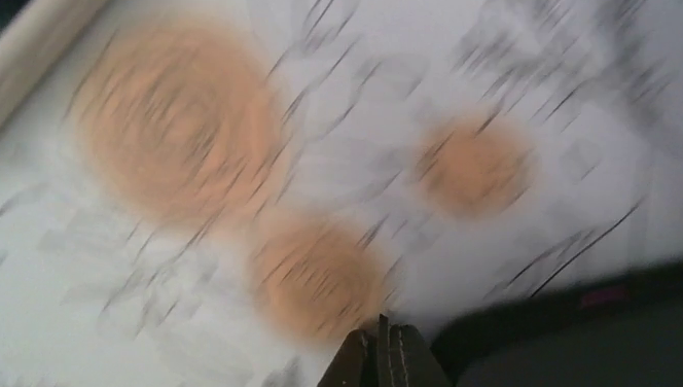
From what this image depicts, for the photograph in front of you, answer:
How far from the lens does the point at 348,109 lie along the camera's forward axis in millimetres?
82

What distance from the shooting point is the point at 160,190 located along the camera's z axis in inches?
3.44

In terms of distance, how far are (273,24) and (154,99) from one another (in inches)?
1.00

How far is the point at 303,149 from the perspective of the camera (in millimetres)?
84

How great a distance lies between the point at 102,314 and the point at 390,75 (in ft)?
0.250

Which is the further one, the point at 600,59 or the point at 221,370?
the point at 221,370

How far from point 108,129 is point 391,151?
2.06 inches

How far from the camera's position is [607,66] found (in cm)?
7.8

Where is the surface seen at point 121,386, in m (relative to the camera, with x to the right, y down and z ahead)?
(-0.048, 0.042, 0.100)

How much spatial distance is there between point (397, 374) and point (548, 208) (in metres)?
0.044

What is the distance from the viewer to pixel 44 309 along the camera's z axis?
0.312 ft

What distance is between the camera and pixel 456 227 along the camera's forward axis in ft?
0.288

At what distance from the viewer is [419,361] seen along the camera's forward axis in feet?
0.238

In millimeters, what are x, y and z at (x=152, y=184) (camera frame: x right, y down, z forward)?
(-36, -2, 87)

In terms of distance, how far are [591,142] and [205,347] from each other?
9.0cm

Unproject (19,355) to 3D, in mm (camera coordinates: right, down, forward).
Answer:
(-68, 34, 98)

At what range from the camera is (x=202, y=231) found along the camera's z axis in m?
0.089

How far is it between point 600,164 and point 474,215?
27 millimetres

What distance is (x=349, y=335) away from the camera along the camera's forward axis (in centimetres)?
8.8
